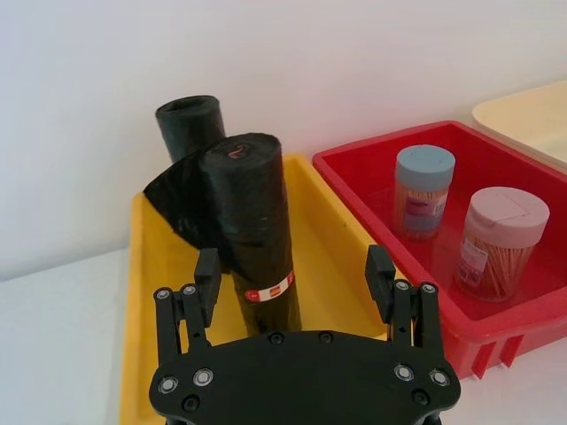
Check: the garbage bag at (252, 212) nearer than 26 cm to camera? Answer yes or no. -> Yes
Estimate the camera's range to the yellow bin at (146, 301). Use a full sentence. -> The range from the camera to the yellow bin at (146, 301) is 25.1 cm.
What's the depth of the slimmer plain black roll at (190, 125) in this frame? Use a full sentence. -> The range from the camera to the slimmer plain black roll at (190, 125) is 25.0 cm.
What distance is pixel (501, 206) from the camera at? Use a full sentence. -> Pixel (501, 206) appears at a camera distance of 25.0 cm.
